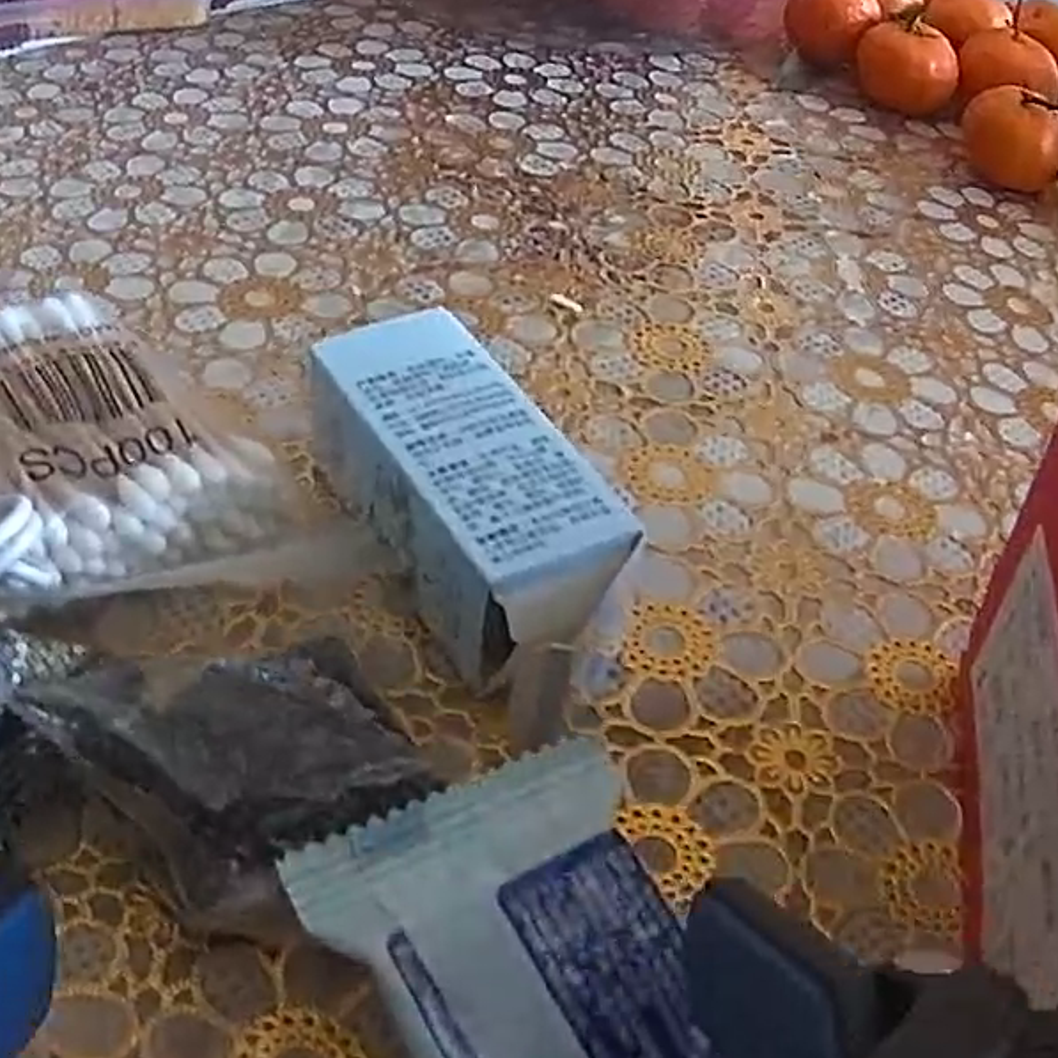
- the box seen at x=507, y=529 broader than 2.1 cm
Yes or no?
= Yes.
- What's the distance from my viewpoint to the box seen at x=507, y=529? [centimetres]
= 21.3
